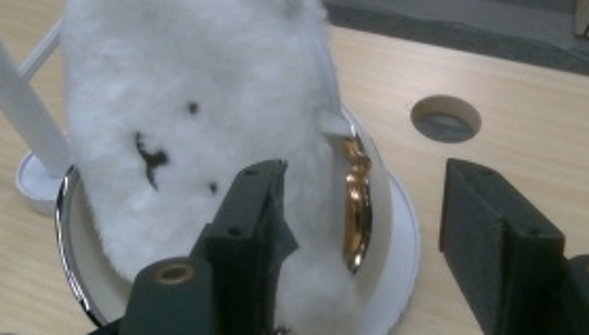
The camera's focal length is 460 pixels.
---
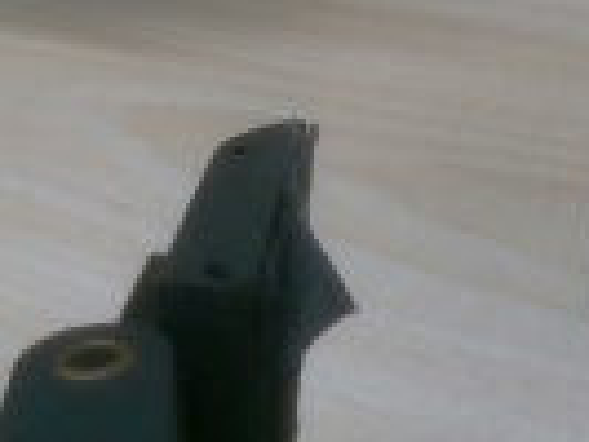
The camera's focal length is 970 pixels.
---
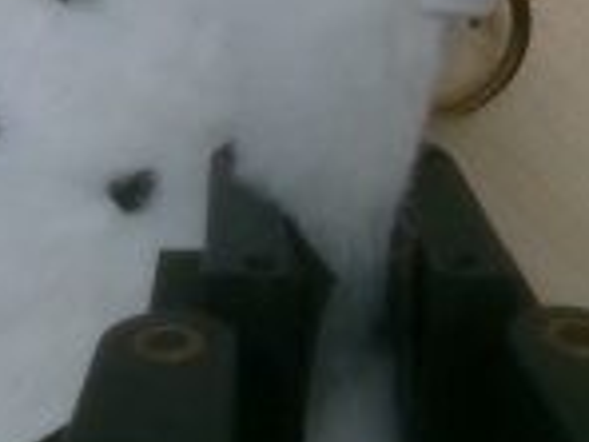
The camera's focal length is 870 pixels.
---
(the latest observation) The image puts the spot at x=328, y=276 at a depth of 0.090 m.
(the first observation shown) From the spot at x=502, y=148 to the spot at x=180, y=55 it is 0.238 m.
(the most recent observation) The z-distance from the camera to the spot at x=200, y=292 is 0.084 m.
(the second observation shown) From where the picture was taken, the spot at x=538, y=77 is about 0.188 m away.
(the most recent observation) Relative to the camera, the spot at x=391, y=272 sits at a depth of 0.090 m.
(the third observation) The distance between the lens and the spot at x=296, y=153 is 0.090 m.
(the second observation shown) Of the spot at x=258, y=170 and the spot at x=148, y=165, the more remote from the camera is the spot at x=148, y=165.
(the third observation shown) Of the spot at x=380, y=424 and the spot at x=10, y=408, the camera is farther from the spot at x=10, y=408.
